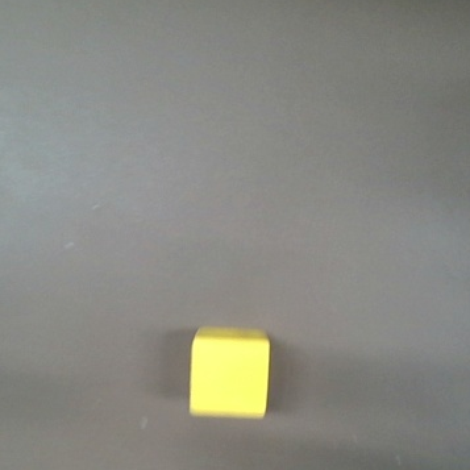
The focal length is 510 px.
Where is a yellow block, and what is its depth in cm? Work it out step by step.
Location: (231, 358)
Endpoints: (192, 370), (268, 374)
Apparent size = sqrt((268 - 192)**2 + (374 - 370)**2) = 76 px
Physical size ~ 5.0 cm
Depth = focal length * physical size / apparent size = 510 * 5.0 / 76 = 33.6 cm
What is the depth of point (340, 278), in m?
0.36
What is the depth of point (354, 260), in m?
0.36
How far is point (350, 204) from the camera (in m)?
0.36
